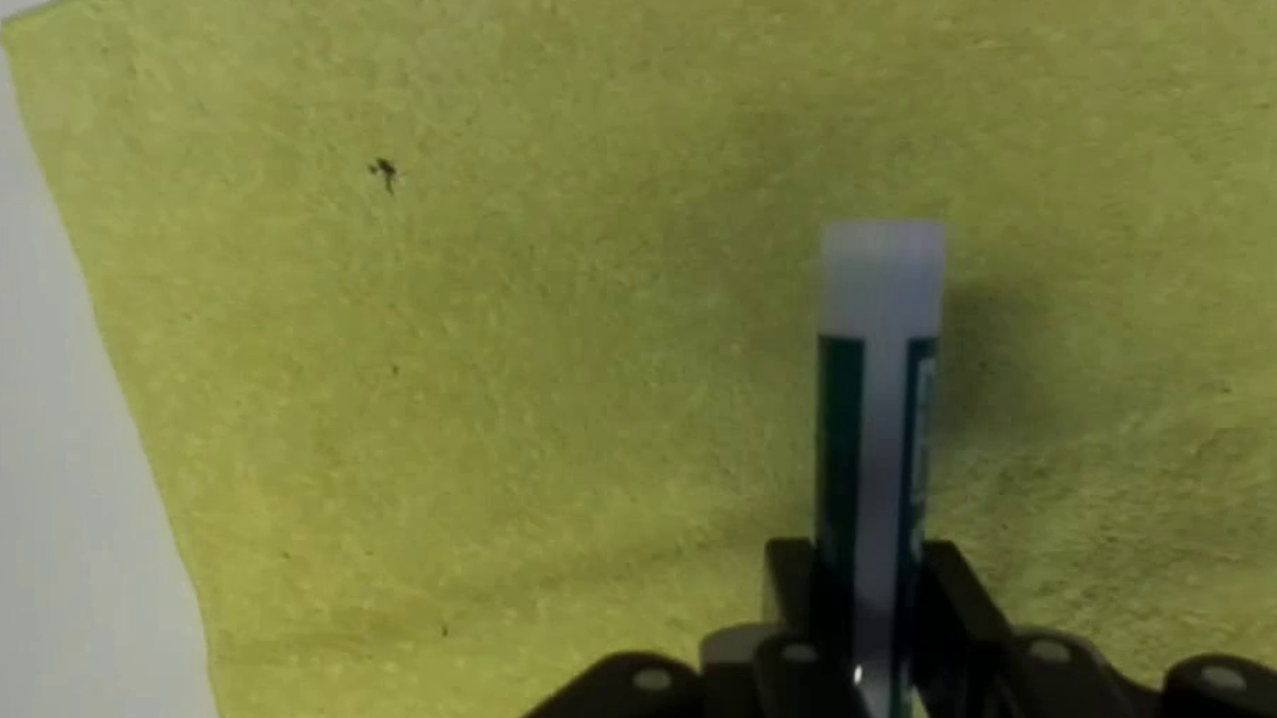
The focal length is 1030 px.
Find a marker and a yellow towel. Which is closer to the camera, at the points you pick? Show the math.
Marker: pixel (882, 253), depth ≈ 14.5 cm
Yellow towel: pixel (466, 368), depth ≈ 22.7 cm
Compare the depths: 14.5 < 22.7
Closer: marker
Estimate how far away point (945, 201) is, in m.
0.21
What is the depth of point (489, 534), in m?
0.23
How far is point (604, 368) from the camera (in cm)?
22.2
